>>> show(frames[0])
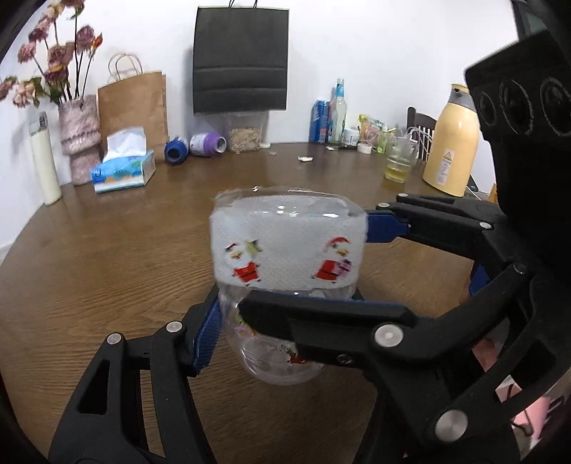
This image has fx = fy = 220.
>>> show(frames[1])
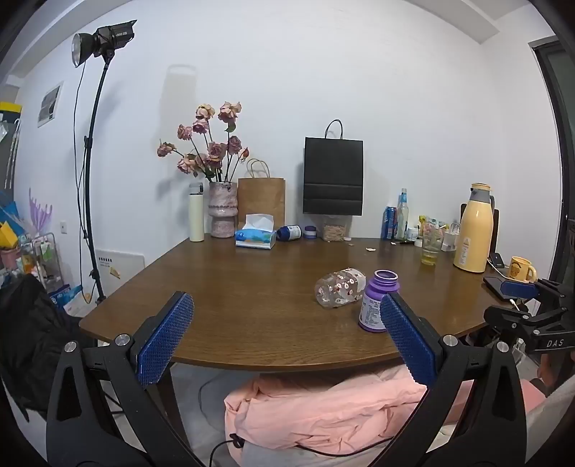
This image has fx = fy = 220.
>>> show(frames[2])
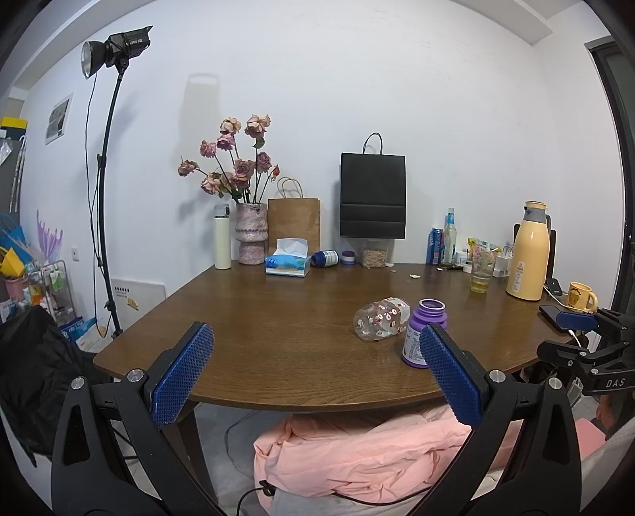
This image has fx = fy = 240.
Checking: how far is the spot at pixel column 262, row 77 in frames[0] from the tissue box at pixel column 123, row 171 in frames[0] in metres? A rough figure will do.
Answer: 0.42 m
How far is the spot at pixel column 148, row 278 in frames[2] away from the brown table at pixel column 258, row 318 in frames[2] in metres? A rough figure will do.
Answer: 0.95 m
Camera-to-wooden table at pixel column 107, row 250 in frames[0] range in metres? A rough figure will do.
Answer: 0.22 m
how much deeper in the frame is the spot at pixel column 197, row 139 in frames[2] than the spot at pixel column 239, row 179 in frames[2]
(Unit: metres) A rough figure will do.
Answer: 0.15 m
